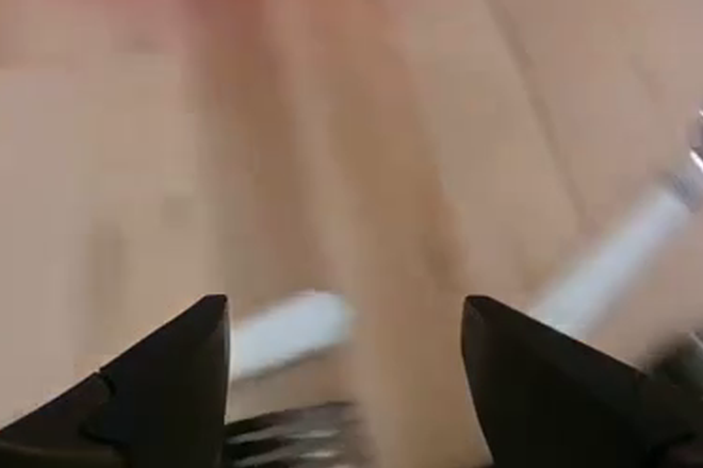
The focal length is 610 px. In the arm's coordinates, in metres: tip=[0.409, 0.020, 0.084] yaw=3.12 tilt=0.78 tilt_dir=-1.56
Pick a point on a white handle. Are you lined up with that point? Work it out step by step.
White handle: pixel (289, 327)
Spot straight below the gripper: (335, 396)
Error right in the image ≈ -0.014 m
Error up in the image ≈ 0.020 m
Image right, in the arm's axes = (cos(yaw), sin(yaw)) = (cos(3.12), sin(3.12)) = (-1.000, 0.022)
Image up, in the arm's axes = (-sin(yaw), cos(yaw)) = (-0.022, -1.000)
Move = error right * image right + error up * image up = -0.014 * (-1.000, 0.022) + 0.020 * (-0.022, -1.000) = (0.014, -0.020) m
New position = tip + move = (0.409, 0.020) + (0.014, -0.020) = (0.423, 0.000) m
Length of the move = sqrt(0.014^2 + (-0.020)^2) = 0.024 m
Lined up (within 0.02 m)? 0.024 >= 0.02, so no
